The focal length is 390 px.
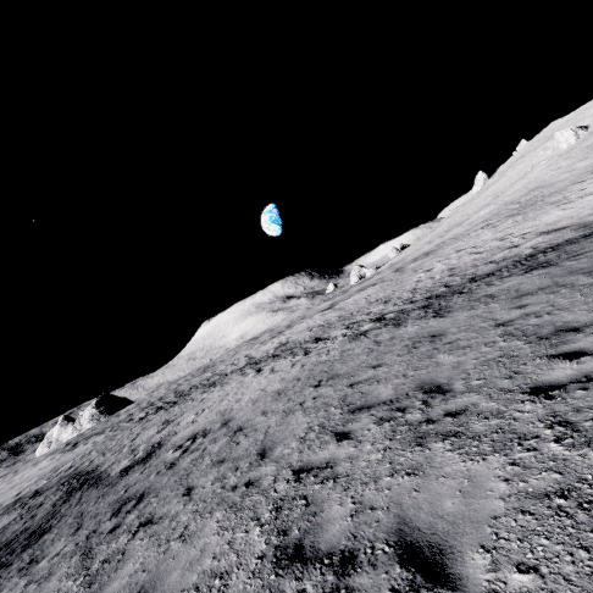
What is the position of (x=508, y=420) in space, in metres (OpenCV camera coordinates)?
(2.81, 1.64, 5.20)

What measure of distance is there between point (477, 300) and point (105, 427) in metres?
51.9

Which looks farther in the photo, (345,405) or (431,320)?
(431,320)

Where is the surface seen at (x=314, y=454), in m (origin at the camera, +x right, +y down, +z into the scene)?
(0.34, 2.96, 7.49)

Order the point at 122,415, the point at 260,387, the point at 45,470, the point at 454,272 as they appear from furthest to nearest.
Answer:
the point at 122,415, the point at 45,470, the point at 454,272, the point at 260,387

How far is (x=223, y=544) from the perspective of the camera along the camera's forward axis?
596 cm

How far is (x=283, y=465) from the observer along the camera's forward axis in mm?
7745

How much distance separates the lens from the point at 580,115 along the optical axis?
54.8m

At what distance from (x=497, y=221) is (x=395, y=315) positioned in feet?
68.9

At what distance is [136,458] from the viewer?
17191 mm

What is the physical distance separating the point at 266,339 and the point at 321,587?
5353 cm

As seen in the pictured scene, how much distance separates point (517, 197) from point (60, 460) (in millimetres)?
52785

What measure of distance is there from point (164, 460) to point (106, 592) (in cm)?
759

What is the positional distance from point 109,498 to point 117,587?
703cm

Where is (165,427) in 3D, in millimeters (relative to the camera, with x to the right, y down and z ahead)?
(-7181, 7182, 21984)

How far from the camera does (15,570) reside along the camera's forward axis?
10196 mm

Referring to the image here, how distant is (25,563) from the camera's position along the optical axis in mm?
10379

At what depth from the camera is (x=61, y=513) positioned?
14.0m

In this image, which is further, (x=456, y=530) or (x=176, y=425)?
(x=176, y=425)

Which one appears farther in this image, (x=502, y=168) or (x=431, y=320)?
(x=502, y=168)

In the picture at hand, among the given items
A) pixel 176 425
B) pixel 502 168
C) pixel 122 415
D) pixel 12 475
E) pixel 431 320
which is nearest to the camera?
pixel 431 320

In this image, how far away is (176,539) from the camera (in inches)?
275

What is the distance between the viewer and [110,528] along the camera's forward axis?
9490mm
